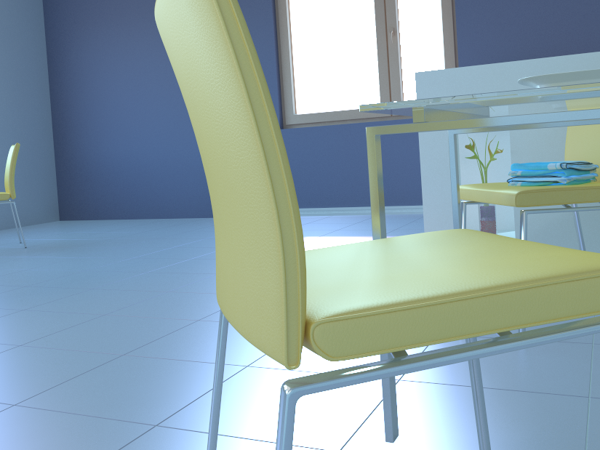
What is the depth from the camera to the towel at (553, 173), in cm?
188.6
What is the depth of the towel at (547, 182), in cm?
188.9
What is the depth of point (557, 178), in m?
1.872
